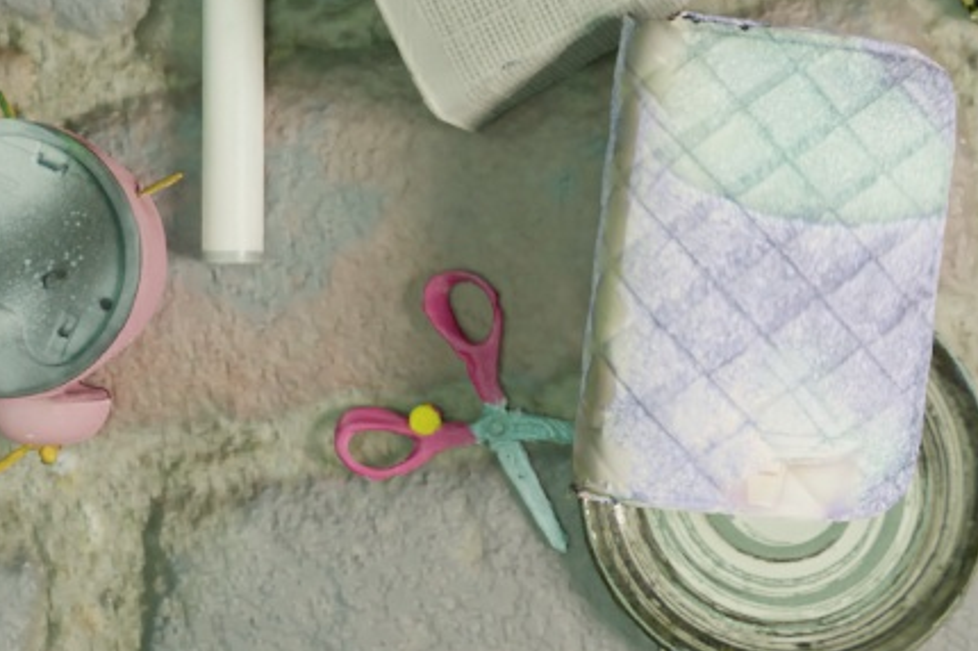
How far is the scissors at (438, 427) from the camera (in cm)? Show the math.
Opposite edges: (333, 448), (567, 537)
Actual size parallel to the image plane ~ 10.8 cm
Apparent size = sqrt((567 - 333)**2 + (537 - 448)**2) = 250 px
Focal length ~ 2090 px
Depth = focal length * actual size / apparent size = 2090 * 10.8 / 250 = 90.3 cm
